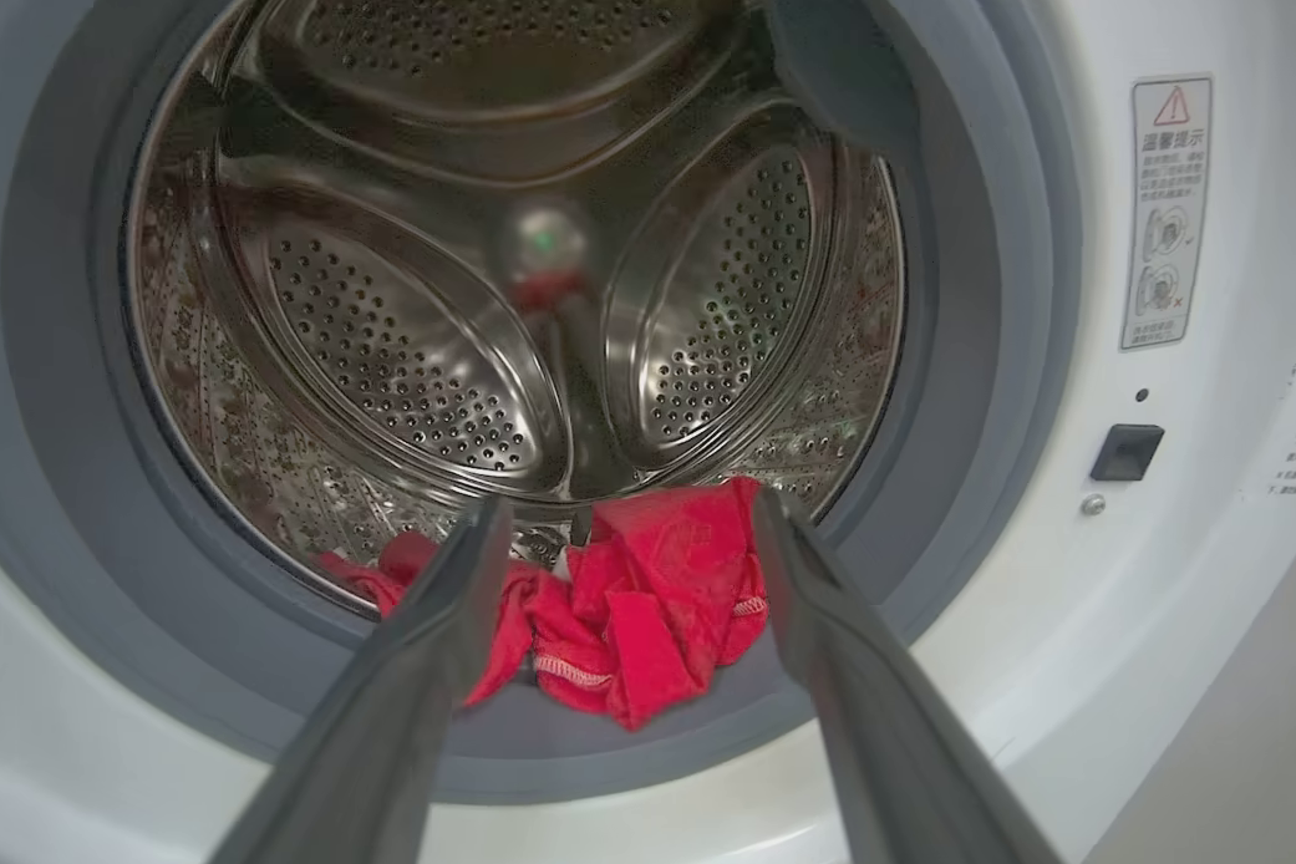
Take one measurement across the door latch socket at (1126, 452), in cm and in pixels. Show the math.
Actual size ≈ 2.1 cm
Opposite edges: (1114, 481), (1139, 425)
Size in the image = √((1139 − 1114)² + (481 − 425)²) = 61 px
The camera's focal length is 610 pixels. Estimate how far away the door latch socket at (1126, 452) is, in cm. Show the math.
Distance from the camera = focal length × actual size ÷ size in the image = 610 × 2.1 ÷ 61 = 21.0 cm
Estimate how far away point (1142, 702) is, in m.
0.253
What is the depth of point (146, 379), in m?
0.214
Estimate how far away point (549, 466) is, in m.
0.567
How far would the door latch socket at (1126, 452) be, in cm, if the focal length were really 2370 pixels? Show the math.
Distance from the camera = focal length × actual size ÷ size in the image = 2370 × 2.1 ÷ 61 = 81.6 cm
